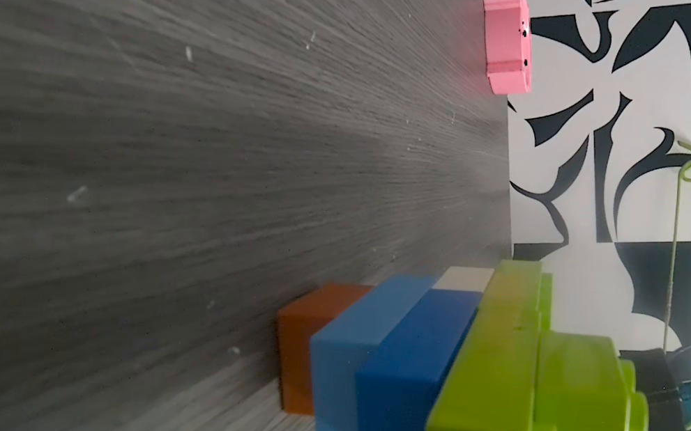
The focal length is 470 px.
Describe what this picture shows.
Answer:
Seen sideways, a grey wood-grain surface has a row of orange, blue, white and lime green toy blocks at the bottom, a pink object at the top, and a black-and-white patterned backdrop on the right.
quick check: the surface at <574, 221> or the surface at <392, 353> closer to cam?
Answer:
surface at <392, 353>
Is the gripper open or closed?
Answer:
No gripper fingers can be clearly made out in the photo, so it isn't possible to tell.
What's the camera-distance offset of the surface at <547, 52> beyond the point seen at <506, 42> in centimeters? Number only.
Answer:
18.7
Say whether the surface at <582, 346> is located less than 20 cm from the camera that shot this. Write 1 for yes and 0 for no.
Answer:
1
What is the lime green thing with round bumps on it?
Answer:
It looks like toy building bricks with studs.
